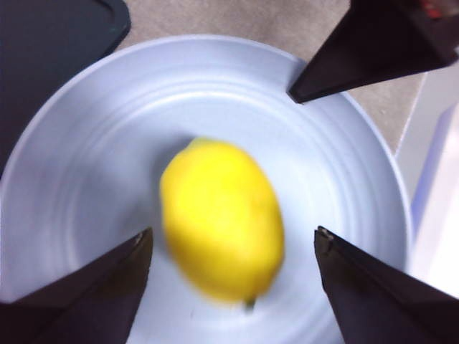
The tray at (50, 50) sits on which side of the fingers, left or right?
From what I can see, left.
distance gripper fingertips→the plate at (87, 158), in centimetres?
approx 12.1 cm
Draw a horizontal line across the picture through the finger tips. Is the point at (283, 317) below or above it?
The point at (283, 317) appears below the finger tips in the picture.
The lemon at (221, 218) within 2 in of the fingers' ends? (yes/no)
yes
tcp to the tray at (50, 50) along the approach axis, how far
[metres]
0.156 m in the pointing direction.
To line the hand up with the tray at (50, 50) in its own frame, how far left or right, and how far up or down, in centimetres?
Move 14.3 cm left and 7.2 cm up.
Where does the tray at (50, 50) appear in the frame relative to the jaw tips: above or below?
In the frame, the tray at (50, 50) is above the jaw tips.
